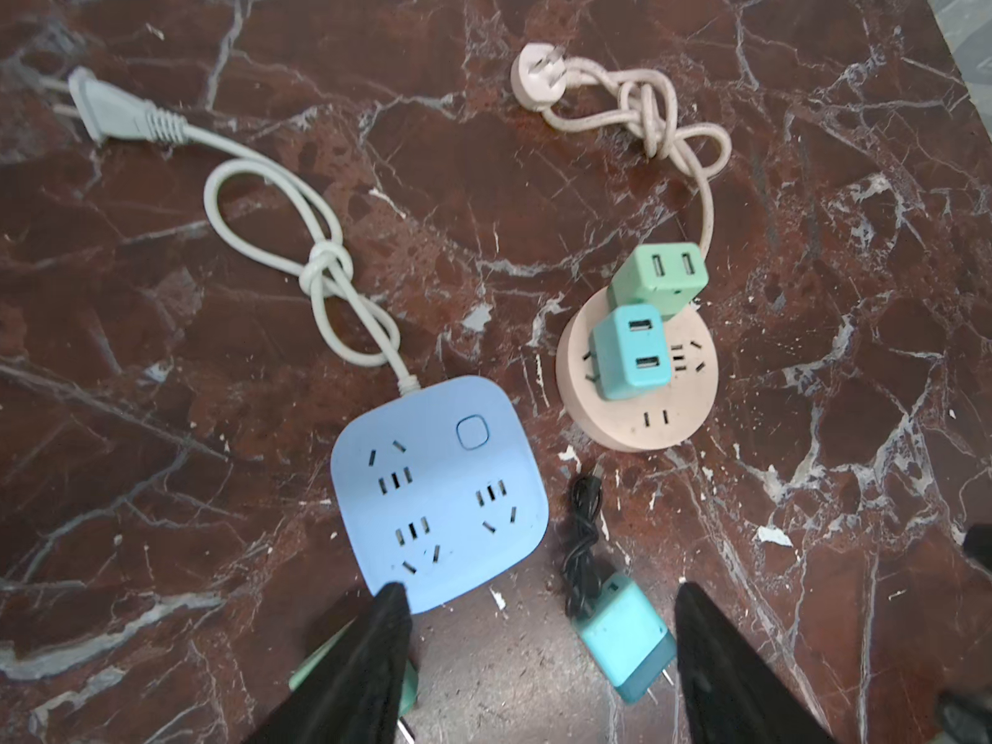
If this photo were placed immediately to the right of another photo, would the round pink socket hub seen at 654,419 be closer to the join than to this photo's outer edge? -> no
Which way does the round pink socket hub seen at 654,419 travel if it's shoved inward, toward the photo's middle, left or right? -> left
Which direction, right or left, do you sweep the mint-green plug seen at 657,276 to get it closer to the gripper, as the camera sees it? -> left
